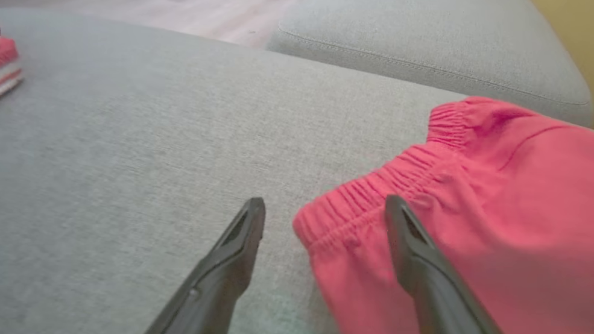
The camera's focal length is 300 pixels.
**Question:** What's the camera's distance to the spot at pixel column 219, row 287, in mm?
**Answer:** 73 millimetres

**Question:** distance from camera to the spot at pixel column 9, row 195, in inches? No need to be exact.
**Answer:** 7 inches

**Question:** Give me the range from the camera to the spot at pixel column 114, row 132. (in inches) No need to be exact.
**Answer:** 8 inches

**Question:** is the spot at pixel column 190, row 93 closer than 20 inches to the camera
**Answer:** yes

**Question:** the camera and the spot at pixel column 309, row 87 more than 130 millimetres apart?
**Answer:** yes

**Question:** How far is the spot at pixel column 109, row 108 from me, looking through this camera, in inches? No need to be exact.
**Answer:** 9 inches

